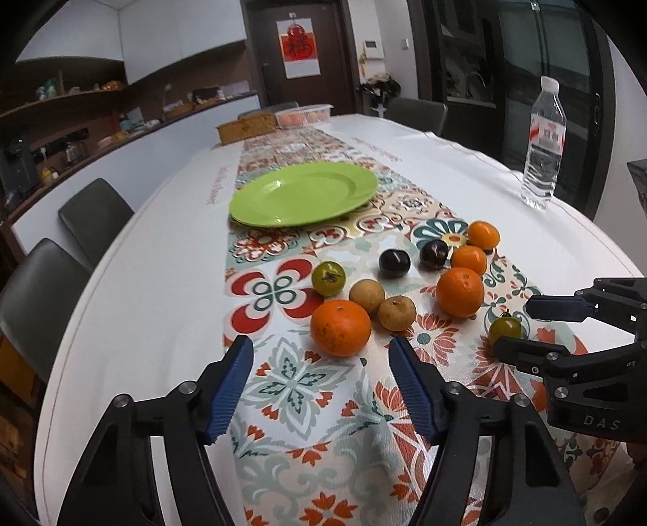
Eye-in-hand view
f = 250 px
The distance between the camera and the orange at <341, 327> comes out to 15.1 centimeters.
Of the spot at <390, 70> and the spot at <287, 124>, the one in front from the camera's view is the spot at <287, 124>.
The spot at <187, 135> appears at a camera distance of 154.1 centimeters.
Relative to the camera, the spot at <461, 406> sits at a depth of 6.3 centimeters.
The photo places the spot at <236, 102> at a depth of 150.9 centimeters.
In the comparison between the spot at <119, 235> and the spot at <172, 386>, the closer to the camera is the spot at <172, 386>.
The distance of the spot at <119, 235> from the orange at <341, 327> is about 54.1 centimeters.
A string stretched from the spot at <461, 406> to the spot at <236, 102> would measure 211.7 centimeters.
